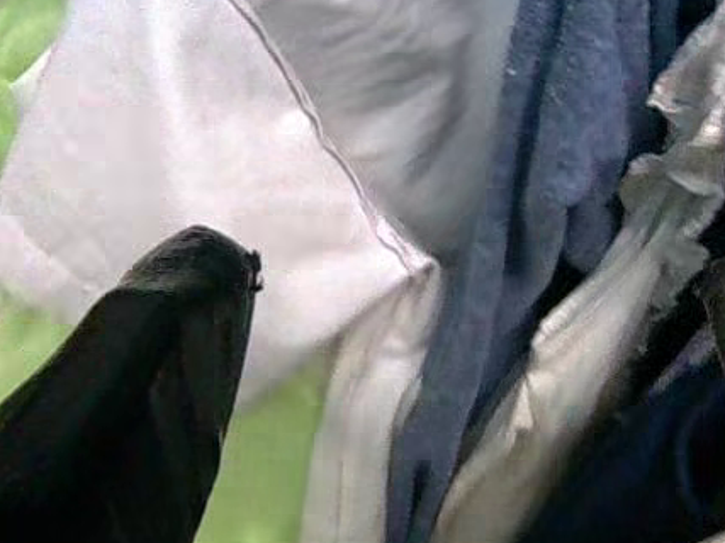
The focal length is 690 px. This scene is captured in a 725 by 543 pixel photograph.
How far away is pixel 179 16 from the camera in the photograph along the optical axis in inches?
7.69

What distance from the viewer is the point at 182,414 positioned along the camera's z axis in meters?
0.076

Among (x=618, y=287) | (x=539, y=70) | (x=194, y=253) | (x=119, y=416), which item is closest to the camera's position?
(x=119, y=416)

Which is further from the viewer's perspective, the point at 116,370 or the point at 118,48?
the point at 118,48

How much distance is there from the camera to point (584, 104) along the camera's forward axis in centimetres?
16.2

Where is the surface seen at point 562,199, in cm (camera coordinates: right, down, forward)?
(5.4, -1.9, 18.0)

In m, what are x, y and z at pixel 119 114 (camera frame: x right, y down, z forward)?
(-0.073, -0.048, 0.215)

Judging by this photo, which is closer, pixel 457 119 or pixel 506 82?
pixel 506 82

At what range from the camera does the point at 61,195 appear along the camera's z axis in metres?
0.239

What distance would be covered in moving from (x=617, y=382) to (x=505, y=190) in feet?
0.395

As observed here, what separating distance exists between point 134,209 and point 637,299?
0.179 meters

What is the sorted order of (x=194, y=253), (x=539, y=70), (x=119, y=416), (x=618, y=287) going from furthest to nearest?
1. (x=618, y=287)
2. (x=539, y=70)
3. (x=194, y=253)
4. (x=119, y=416)

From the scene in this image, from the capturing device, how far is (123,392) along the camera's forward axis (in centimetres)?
6.6

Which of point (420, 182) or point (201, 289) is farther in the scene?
point (420, 182)

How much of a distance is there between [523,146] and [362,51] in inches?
3.73

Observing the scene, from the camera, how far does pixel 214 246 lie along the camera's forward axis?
9.6 centimetres

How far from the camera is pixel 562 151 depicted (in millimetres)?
170

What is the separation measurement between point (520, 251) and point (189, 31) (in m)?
0.123

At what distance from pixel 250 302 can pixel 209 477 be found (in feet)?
0.086

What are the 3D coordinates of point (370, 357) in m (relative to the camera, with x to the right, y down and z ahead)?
(0.004, 0.037, 0.300)

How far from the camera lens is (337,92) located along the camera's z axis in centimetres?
26.2

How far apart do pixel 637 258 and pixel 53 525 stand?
219 mm

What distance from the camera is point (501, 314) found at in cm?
26.1
